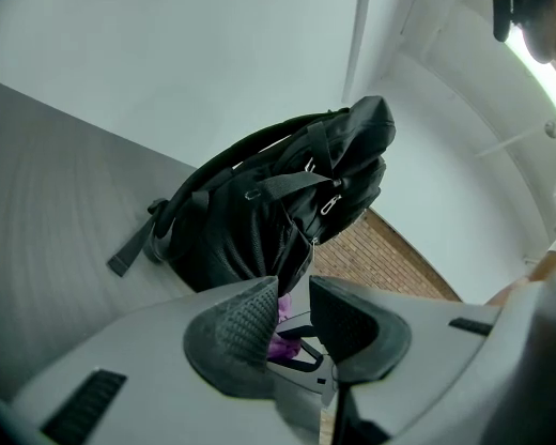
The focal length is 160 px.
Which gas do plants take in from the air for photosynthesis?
Carbon dioxide

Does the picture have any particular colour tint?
Yes, the picture has a cool, slightly greenish tint.

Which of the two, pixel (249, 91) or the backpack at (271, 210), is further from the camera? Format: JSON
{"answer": "pixel (249, 91)"}

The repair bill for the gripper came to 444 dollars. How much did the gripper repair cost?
The gripper repair cost 444 dollars.

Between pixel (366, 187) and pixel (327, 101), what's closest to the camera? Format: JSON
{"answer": "pixel (366, 187)"}

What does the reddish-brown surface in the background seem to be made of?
Brick

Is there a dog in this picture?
No, there is no dog in view.

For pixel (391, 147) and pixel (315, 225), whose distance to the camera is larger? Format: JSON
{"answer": "pixel (391, 147)"}

